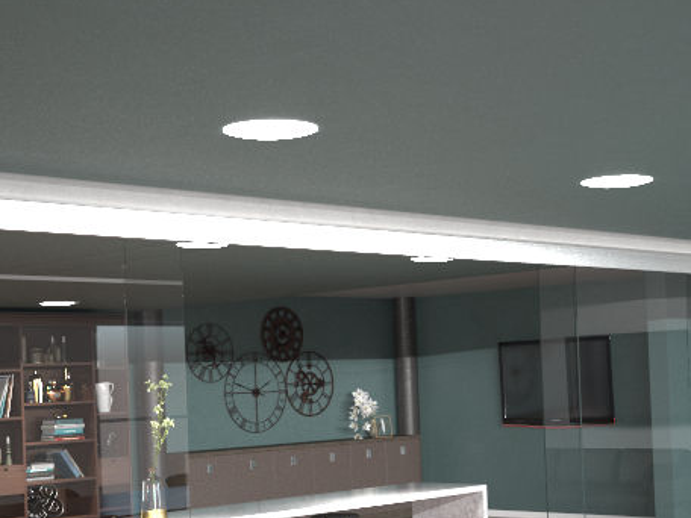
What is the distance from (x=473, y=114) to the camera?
3406 mm

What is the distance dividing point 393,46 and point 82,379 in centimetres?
206

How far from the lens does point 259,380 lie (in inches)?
494

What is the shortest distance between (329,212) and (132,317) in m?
0.92

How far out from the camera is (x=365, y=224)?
520 centimetres

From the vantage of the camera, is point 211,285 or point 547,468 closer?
point 547,468

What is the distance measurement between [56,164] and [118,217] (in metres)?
0.54

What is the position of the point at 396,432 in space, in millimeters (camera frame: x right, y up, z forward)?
(524, -1790, 13772)

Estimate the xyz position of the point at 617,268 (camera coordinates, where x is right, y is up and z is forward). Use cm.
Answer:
(133, -5, 654)

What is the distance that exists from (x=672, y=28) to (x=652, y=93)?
23.8 inches

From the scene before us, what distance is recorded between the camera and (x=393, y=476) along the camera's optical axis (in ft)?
43.0

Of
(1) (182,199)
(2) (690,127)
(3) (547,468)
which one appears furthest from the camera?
(3) (547,468)

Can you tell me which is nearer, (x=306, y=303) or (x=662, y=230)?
(x=662, y=230)

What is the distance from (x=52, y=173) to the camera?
4134 mm

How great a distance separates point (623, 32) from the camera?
2.64 metres

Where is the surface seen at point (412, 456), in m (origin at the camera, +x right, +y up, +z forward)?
(0.67, -1.98, 13.32)

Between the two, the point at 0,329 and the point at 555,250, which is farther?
the point at 555,250

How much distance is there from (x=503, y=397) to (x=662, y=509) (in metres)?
6.23

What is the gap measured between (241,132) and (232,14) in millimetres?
1058

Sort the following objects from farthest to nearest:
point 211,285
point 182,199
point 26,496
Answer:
point 211,285, point 182,199, point 26,496

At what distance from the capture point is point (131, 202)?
4439 millimetres

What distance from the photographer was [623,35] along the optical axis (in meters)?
2.66

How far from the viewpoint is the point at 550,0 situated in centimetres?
241
